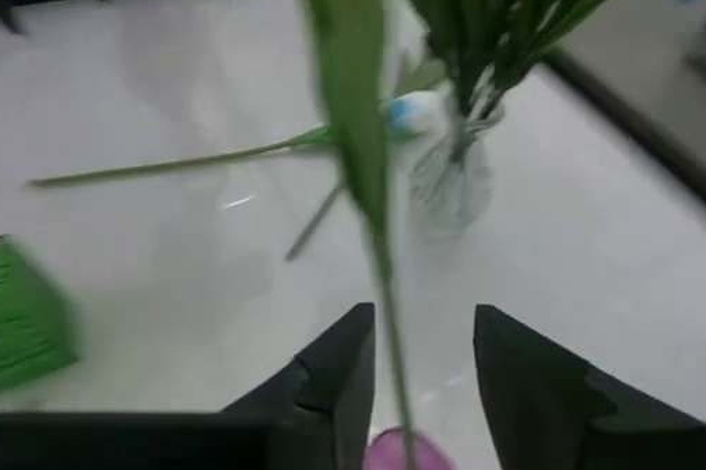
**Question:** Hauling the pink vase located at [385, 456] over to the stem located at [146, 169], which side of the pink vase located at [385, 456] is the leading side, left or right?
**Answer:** left

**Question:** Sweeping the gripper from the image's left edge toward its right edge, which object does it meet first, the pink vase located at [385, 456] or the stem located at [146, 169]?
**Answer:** the stem

